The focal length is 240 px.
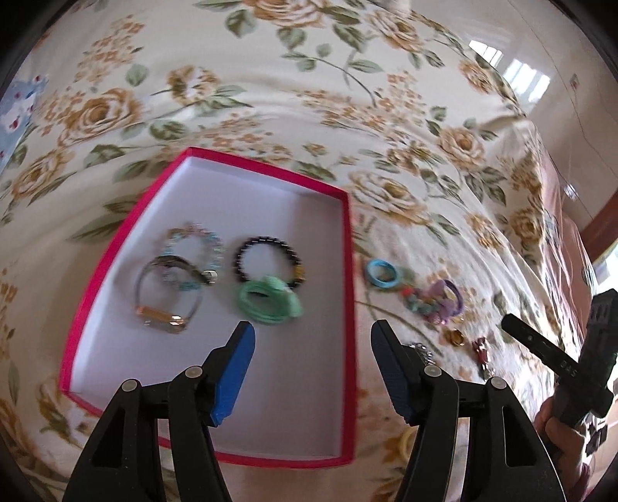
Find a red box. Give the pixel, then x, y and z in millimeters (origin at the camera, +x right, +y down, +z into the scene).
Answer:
(350,270), at (34, 5, 222)

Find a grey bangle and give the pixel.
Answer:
(166, 305)

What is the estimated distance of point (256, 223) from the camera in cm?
24.4

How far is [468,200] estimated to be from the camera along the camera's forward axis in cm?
48.1

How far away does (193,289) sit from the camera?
7.07 inches

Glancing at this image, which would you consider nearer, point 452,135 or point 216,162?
point 216,162

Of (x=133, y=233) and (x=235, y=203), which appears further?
(x=235, y=203)

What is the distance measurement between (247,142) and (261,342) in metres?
0.29

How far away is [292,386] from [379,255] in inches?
7.12

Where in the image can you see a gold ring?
(454, 337)

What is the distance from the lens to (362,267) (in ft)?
0.86

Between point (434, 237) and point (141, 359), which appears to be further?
point (434, 237)

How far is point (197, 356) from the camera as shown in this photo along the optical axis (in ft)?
0.51

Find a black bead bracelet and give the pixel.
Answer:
(267, 263)

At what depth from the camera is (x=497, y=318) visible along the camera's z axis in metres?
0.29

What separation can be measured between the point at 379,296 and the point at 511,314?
0.15m

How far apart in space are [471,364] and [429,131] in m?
0.53

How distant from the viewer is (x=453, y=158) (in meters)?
0.53

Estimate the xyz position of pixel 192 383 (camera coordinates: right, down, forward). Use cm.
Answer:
(-4.1, 4.0, 6.6)

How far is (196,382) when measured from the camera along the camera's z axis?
0.220 ft

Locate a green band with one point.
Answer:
[270,305]

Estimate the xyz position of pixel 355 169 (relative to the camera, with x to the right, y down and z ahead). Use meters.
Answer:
(0.066, -0.150, 0.350)

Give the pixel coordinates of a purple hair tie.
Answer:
[444, 299]
